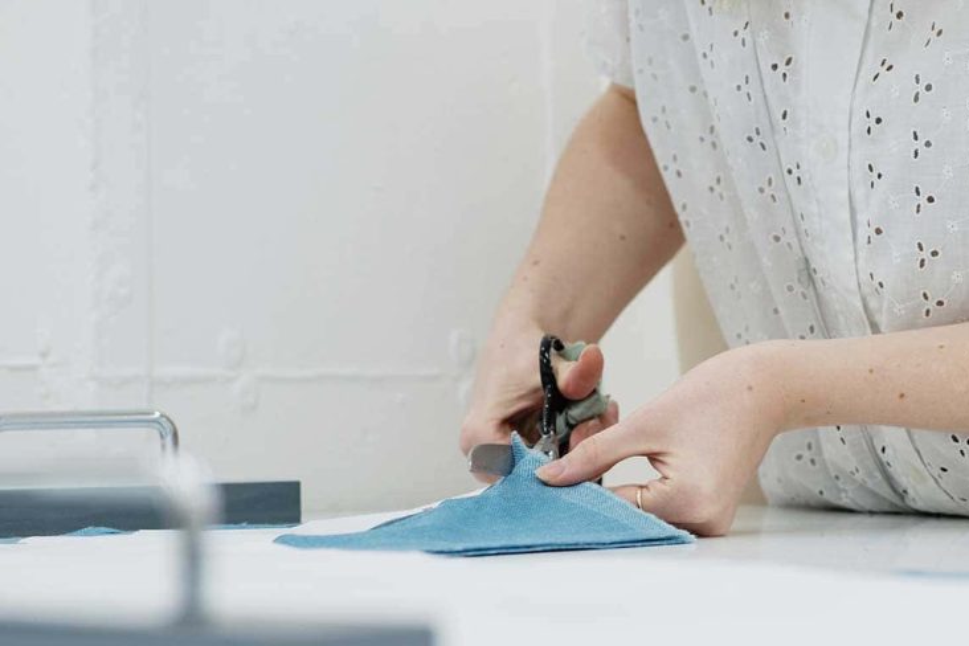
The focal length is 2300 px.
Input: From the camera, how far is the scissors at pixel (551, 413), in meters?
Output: 1.192 meters, roughly.
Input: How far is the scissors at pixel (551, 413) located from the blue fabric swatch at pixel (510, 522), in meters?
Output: Approximately 0.184 meters.
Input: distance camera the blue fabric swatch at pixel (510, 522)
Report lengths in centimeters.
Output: I'd estimate 101.6 centimeters.
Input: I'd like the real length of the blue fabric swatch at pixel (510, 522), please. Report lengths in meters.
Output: 0.183 meters.
